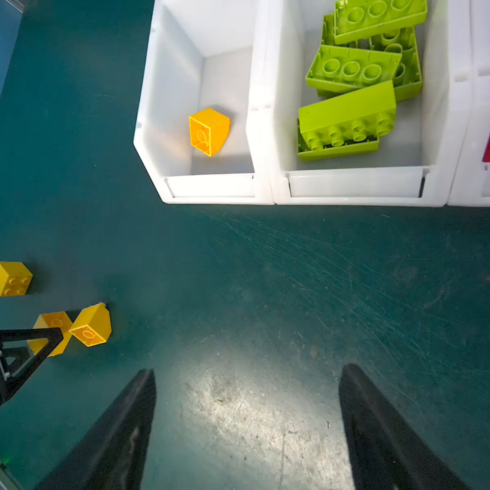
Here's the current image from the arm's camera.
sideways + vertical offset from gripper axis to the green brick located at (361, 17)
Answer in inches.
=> Aligning the claw with the green brick located at (361, 17) in the gripper's frame takes 3.7 in to the right and 5.3 in up.
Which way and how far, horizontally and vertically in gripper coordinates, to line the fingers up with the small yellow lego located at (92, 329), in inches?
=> The sideways and vertical offset from the gripper's axis to the small yellow lego located at (92, 329) is 6.5 in to the left and 5.5 in down.
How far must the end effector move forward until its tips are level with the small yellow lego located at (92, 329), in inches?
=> The small yellow lego located at (92, 329) lies ahead of the gripper tips, along the gripper axis, by 6.7 in.
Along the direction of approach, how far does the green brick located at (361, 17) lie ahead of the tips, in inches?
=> For the fingertips to be even with the green brick located at (361, 17), the arm must advance 8.0 in.
